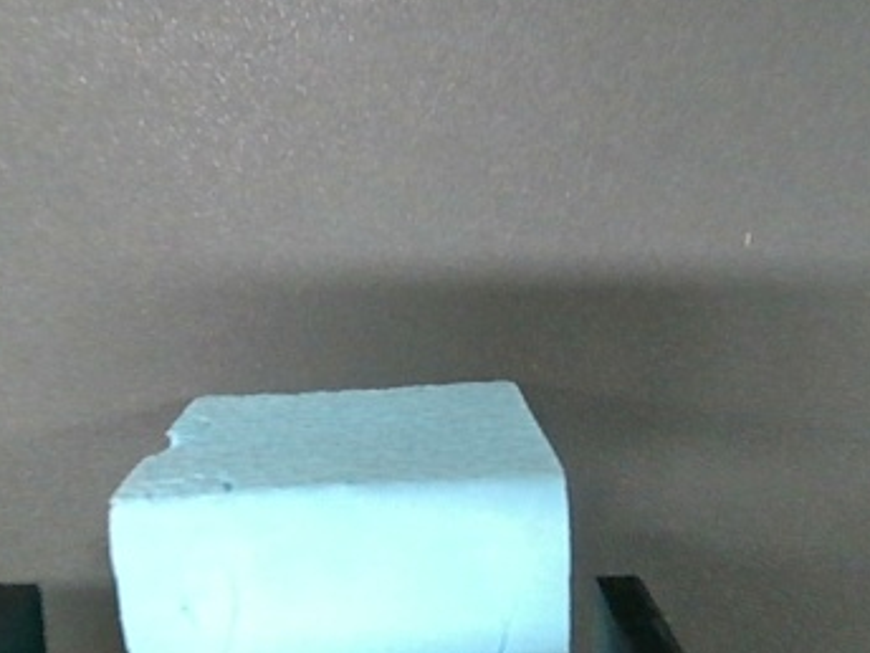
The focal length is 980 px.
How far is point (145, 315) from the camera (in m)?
0.168
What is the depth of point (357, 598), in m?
0.117
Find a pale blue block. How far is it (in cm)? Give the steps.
Pixel: (340, 563)
Edge pixels: (127, 637), (567, 626)
Size in pixels = √((567 − 127)² + (637 − 626)²) = 440 px
Real size ≈ 5.3 cm
Distance = focal length × real size / size in pixels = 980 × 5.3 / 440 = 11.8 cm
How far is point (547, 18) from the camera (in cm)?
16.3
